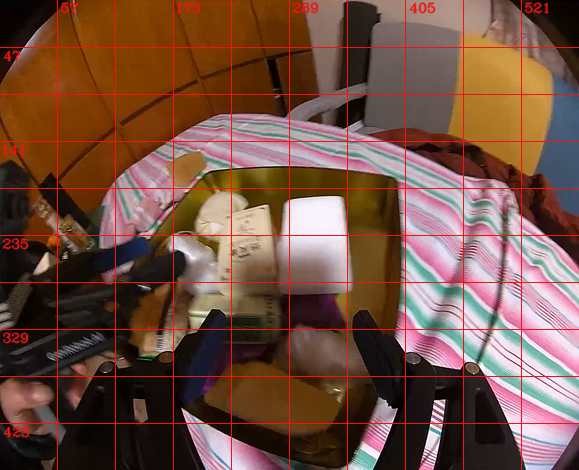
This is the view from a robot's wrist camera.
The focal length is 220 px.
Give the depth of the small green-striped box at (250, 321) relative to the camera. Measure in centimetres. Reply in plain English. Relative to the camera, the small green-striped box at (250, 321) sits at a depth of 17.0 centimeters.
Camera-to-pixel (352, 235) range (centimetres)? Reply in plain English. The range from the camera to pixel (352, 235) is 24.9 centimeters.
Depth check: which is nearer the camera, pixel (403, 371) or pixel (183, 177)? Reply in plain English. Weighing pixel (403, 371) against pixel (183, 177) for camera distance, the nearer is pixel (403, 371).
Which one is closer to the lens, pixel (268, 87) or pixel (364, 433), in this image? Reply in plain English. Looking at pixel (268, 87) and pixel (364, 433), what sits nearer the lens is pixel (364, 433).
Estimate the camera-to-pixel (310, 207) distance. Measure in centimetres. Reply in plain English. The depth of pixel (310, 207) is 20.5 centimeters.
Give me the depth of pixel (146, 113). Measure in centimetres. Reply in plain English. Pixel (146, 113) has a depth from the camera of 58.5 centimeters.
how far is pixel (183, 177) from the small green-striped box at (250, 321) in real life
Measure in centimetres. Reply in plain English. A string stretched from the small green-striped box at (250, 321) to pixel (183, 177) would measure 35.8 centimeters.
